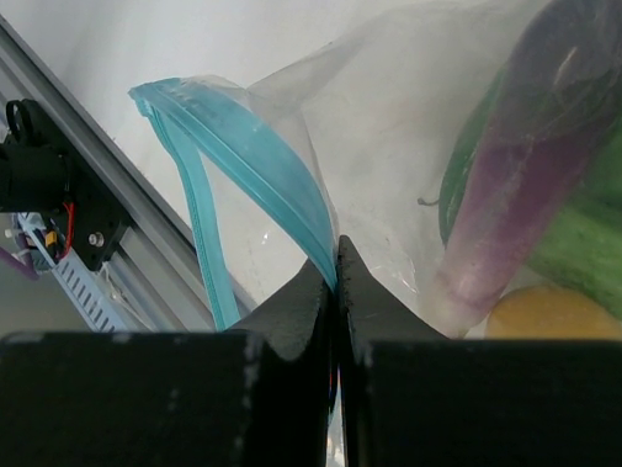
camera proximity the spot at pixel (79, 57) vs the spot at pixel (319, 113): spot at pixel (319, 113)
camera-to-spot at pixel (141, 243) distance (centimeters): 43
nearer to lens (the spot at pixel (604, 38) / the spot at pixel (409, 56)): spot at pixel (604, 38)
